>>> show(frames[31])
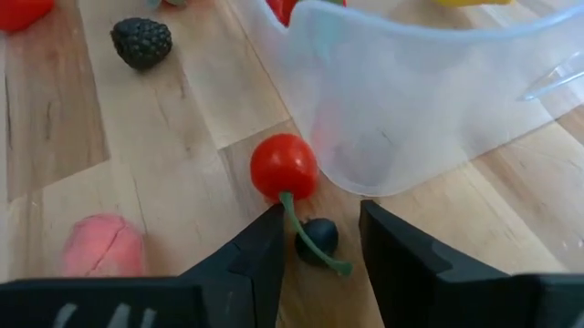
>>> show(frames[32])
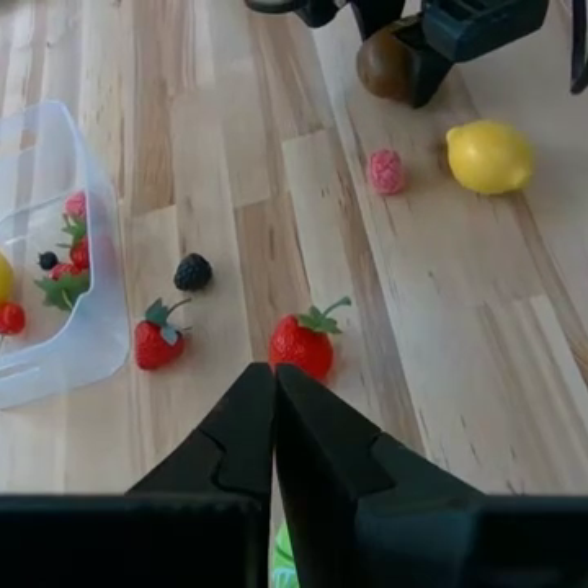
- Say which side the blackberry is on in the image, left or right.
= left
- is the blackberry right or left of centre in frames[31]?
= left
